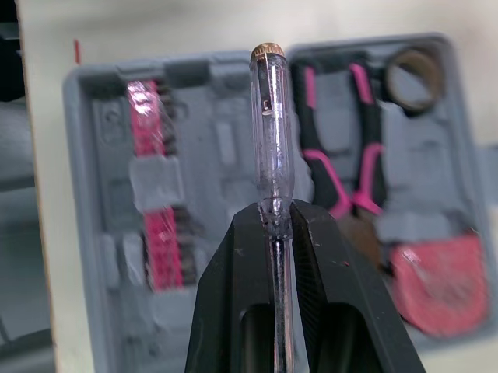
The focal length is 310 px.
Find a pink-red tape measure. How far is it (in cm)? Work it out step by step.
Position in the image: (440, 291)
Edge pixels: (433, 240), (446, 336)
Span in the image = √((446 − 433)² + (336 − 240)²) = 97 px
True span ≈ 5.7 cm
Depth = focal length × true span ÷ span in the image = 310 × 5.7 ÷ 97 = 18.2 cm
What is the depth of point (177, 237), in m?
0.179
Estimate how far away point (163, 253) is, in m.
0.175
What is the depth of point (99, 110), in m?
0.189
